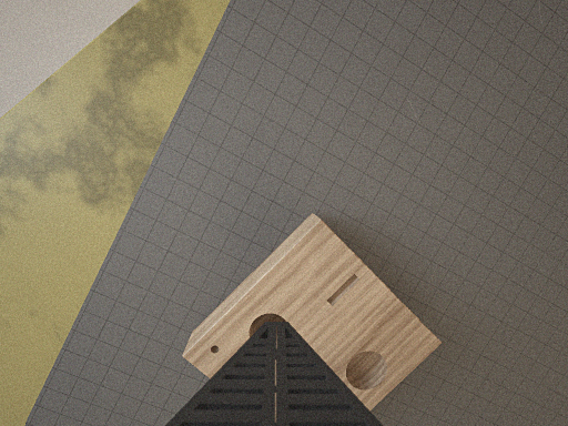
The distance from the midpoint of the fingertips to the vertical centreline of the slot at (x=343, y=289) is 0.039 m.
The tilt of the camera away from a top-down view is 9°.
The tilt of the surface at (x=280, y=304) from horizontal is 0°.
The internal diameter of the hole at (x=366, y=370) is 0.025 m.
